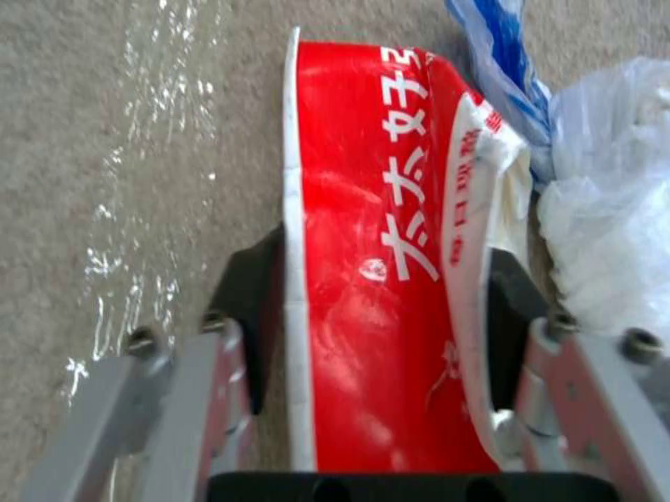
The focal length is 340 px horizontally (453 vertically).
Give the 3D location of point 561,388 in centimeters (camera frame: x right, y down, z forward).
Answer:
(5.2, 2.4, 7.8)

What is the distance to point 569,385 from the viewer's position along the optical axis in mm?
75

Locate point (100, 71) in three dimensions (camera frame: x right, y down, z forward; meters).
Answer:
(-0.105, -0.060, 0.151)

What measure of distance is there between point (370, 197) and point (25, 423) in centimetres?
14.2

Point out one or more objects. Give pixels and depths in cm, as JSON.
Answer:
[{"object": "white-and-blue crumpled wrapper", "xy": [607, 231], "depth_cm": 14.9}, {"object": "red-and-white packet", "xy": [377, 279], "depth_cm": 13.6}]

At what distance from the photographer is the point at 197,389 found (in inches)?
2.64

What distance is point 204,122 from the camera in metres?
0.156

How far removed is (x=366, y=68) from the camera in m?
0.152

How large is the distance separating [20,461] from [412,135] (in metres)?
0.174

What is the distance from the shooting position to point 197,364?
0.235 ft

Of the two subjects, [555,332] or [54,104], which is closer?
[555,332]

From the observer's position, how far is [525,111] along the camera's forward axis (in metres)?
0.165

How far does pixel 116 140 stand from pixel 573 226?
0.206m

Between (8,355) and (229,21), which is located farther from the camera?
(229,21)

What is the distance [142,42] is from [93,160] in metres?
0.048

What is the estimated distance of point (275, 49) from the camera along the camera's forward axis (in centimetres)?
17.1

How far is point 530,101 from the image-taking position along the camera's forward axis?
166 mm

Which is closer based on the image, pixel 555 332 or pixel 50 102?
pixel 555 332
